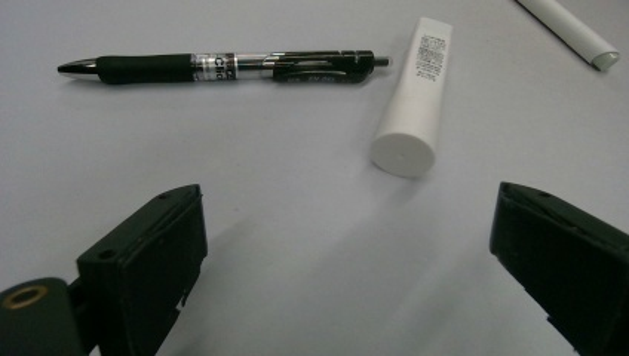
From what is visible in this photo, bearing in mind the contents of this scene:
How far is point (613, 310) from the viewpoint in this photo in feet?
0.194

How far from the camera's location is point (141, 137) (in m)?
0.132

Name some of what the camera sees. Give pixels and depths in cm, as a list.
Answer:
- black pen (223,67): 14.5 cm
- white tube (417,89): 13.3 cm

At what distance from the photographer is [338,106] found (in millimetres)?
154

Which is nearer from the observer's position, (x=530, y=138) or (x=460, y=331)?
(x=460, y=331)

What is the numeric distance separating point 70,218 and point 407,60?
0.148 m

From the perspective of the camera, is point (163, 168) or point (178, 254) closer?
point (178, 254)

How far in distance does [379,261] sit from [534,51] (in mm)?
177

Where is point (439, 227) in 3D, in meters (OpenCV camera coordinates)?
(0.049, 0.019, 0.126)

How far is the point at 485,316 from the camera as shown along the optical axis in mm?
110

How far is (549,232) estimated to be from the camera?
0.230 feet

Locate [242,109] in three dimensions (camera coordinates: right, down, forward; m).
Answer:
(-0.033, -0.031, 0.146)

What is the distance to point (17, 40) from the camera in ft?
0.499

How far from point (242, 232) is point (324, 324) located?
4.2cm

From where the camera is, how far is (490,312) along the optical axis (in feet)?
0.364

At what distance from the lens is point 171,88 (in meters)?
0.148

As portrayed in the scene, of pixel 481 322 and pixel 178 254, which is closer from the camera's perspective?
pixel 178 254

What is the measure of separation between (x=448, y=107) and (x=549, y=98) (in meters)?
0.063
